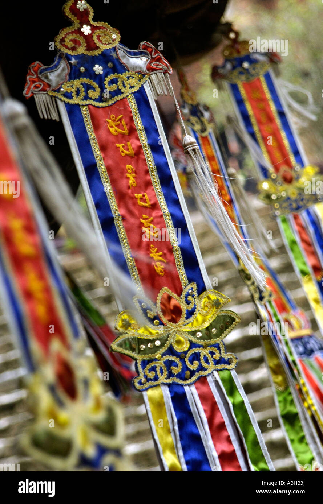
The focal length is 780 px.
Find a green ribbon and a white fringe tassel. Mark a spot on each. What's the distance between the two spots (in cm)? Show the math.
Green ribbon: at (243, 422), depth ~ 66.7 cm
White fringe tassel: at (219, 209), depth ~ 71.4 cm
Offset in the image plane ~ 18.6 cm
Depth offset = 71.4 - 66.7 = 4.7 cm
Straight-line distance = sqrt(offset in the image plane**2 + depth offset**2) = sqrt(18.6**2 + 4.7**2) = 19.2 cm
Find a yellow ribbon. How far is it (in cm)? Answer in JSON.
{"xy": [163, 427], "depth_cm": 65.7}
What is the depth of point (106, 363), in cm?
75.7
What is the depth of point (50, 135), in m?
0.746
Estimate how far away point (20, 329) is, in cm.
46.7
